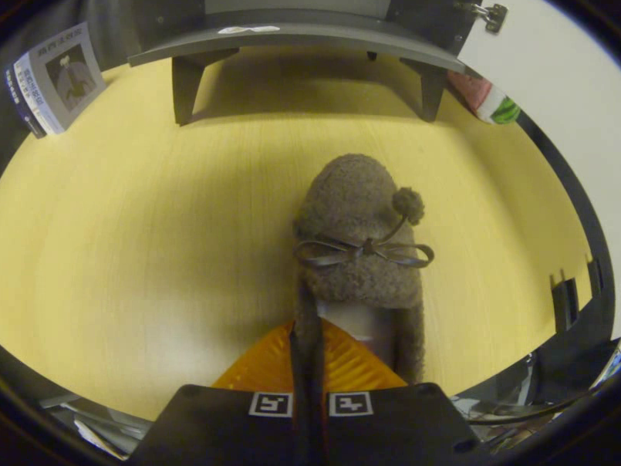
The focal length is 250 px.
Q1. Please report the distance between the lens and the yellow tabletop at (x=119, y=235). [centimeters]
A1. The yellow tabletop at (x=119, y=235) sits about 19.1 cm away.

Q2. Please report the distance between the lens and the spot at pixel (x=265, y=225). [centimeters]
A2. The spot at pixel (x=265, y=225) sits about 20.9 cm away.

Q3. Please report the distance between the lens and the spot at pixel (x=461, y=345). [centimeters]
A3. The spot at pixel (x=461, y=345) sits about 17.6 cm away.

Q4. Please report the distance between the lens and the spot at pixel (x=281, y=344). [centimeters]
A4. The spot at pixel (x=281, y=344) sits about 12.0 cm away.

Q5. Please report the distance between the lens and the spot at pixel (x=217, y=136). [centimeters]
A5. The spot at pixel (x=217, y=136) sits about 24.8 cm away.

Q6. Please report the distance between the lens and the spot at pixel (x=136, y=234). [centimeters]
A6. The spot at pixel (x=136, y=234) sits about 19.3 cm away.

